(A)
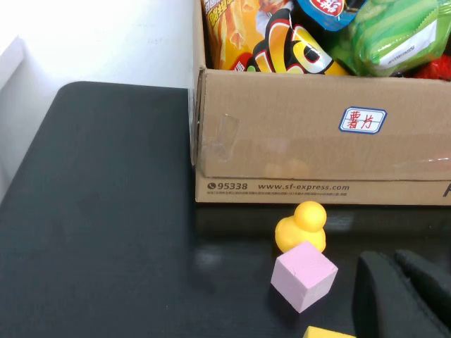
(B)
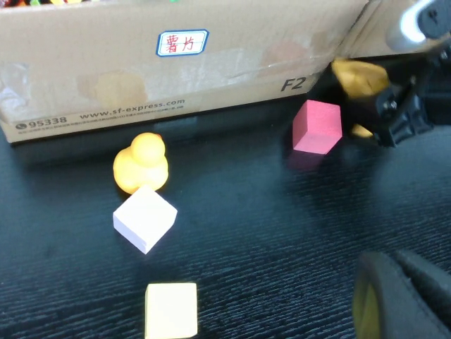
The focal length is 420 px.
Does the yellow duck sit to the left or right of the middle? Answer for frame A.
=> right
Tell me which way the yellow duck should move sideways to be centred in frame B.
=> right
